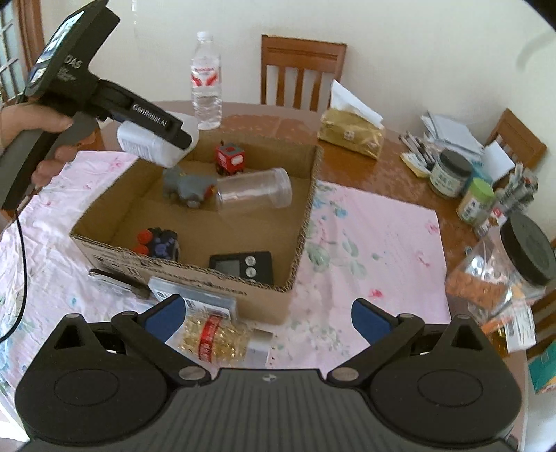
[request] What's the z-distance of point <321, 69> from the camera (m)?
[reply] about 0.965 m
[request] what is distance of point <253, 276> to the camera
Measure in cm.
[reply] about 26.7 cm
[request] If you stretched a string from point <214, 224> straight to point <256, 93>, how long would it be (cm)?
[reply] about 111.6 cm
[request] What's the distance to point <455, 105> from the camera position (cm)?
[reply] about 92.8 cm
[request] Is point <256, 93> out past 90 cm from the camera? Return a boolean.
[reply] true
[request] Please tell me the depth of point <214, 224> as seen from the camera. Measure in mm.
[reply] about 321 mm
